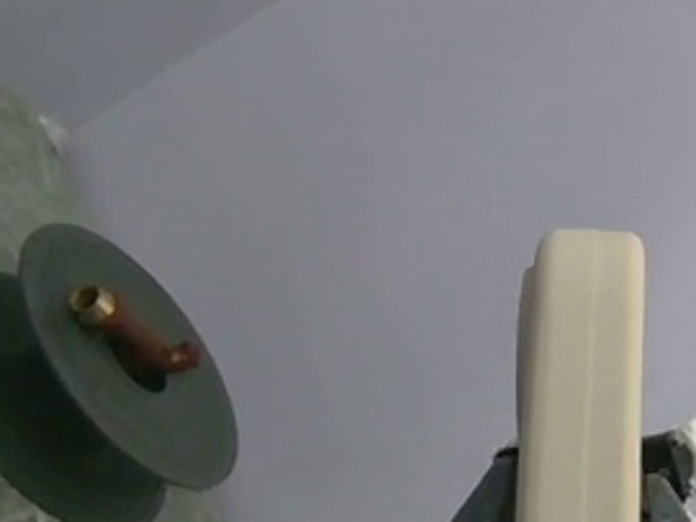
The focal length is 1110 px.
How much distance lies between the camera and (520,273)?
896 millimetres

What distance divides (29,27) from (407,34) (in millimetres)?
287

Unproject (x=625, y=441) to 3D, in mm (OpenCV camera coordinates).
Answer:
(27, 17, 106)

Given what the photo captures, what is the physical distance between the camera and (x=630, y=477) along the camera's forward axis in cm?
10.4

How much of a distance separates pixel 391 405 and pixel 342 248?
13.9cm

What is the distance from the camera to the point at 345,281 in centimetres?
95.1

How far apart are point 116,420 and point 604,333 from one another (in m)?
0.629

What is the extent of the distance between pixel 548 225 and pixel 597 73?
5.20 inches

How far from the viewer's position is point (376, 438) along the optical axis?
91.2 cm

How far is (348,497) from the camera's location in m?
0.910

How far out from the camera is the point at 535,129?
0.916 meters

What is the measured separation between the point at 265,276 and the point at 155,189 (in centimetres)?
13.3

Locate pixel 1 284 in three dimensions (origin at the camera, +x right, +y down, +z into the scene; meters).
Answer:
(-0.222, 0.018, 0.824)

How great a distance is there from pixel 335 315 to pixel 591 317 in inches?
32.94

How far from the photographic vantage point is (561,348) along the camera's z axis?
0.367 feet

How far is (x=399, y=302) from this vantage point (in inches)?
36.58

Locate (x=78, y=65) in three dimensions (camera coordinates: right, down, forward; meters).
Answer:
(-0.210, -0.157, 1.012)

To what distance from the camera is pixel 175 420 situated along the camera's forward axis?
2.564 ft
